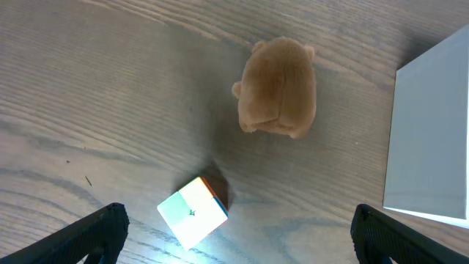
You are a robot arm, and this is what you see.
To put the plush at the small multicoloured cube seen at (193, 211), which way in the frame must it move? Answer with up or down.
Down.
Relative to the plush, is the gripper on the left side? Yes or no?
Yes.
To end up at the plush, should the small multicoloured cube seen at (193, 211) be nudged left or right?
Right.
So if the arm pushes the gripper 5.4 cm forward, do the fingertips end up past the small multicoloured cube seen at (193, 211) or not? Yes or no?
No.
